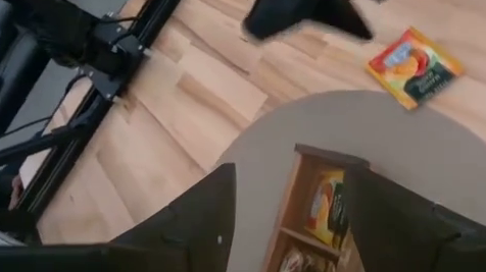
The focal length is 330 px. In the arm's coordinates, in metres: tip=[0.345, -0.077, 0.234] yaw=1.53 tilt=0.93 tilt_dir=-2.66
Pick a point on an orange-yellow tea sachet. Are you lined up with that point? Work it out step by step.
Orange-yellow tea sachet: pixel (412, 68)
Going straight down, the gripper lands at: (424, 232)
Error right in the image ≈ 0.019 m, ignoring height (the point only appears left of the landing spot because of the viewpoint)
Error up in the image ≈ 0.160 m
Image right, in the arm's axes = (cos(yaw), sin(yaw)) = (cos(1.53), sin(1.53)) = (0.041, 0.999)
Image up, in the arm's axes = (-sin(yaw), cos(yaw)) = (-0.999, 0.041)
Move = error right * image right + error up * image up = 0.019 * (0.041, 0.999) + 0.160 * (-0.999, 0.041) = (-0.159, 0.026) m
Goal = tip + move = (0.345, -0.077) + (-0.159, 0.026) = (0.186, -0.051) m
Distance to move = sqrt((-0.159)^2 + 0.026^2) = 0.161 m
Lined up (within 0.02 m)? 0.161 >= 0.02, so no
